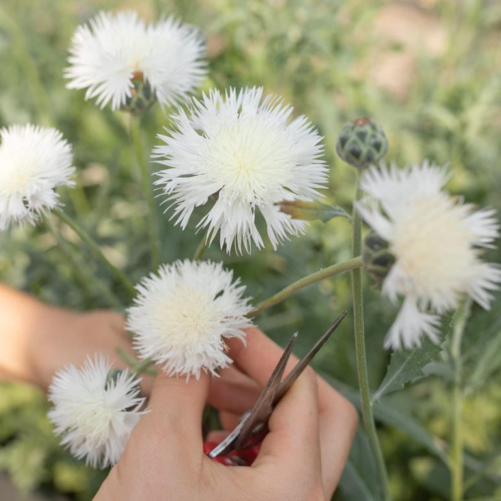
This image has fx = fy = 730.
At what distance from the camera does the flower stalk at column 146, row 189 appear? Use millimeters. 277 millimetres.
